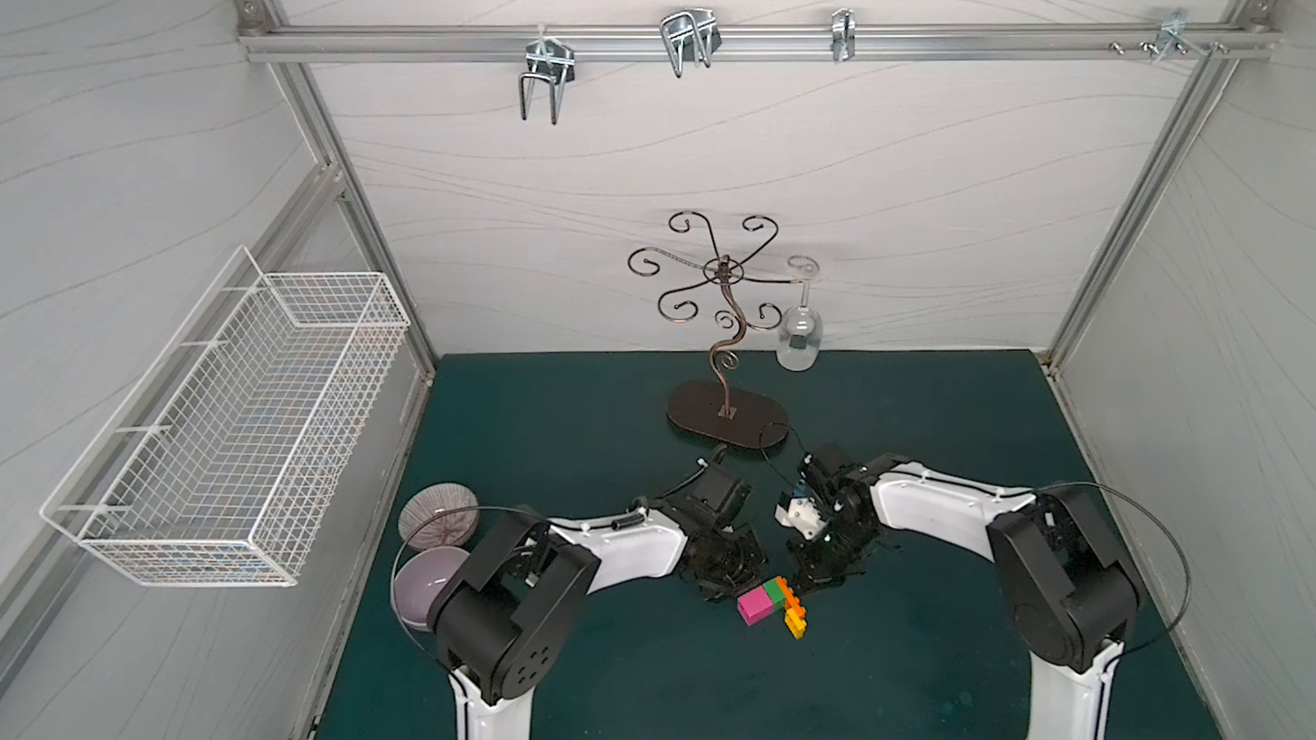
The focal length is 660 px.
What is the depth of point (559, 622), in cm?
50.4
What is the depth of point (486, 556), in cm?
52.9
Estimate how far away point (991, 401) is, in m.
1.19
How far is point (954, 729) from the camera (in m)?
0.82
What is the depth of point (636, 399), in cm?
114.8
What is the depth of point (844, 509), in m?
0.74
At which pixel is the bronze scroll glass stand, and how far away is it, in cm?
(712, 410), 112.9 cm
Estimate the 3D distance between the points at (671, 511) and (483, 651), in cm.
26.9
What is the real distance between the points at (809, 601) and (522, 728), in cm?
43.1
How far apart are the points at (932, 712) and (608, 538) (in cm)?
52.0
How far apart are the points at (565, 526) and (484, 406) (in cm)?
67.3
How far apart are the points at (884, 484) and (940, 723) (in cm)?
35.5
